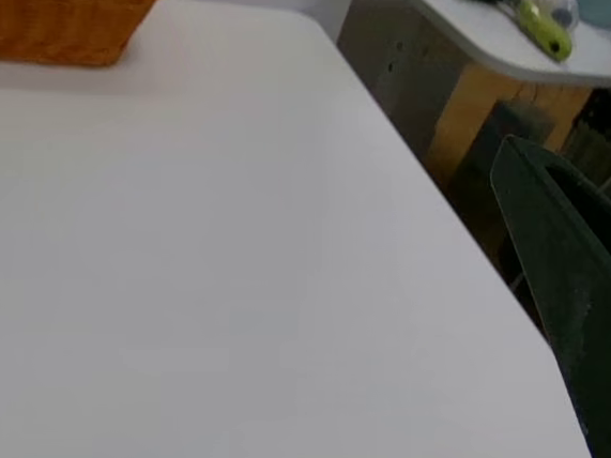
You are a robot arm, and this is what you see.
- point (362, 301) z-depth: 16.1 in
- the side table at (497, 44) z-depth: 31.9 in
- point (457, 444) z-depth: 13.9 in
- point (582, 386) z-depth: 4.0 in
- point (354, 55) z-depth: 46.0 in
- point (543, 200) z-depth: 4.4 in
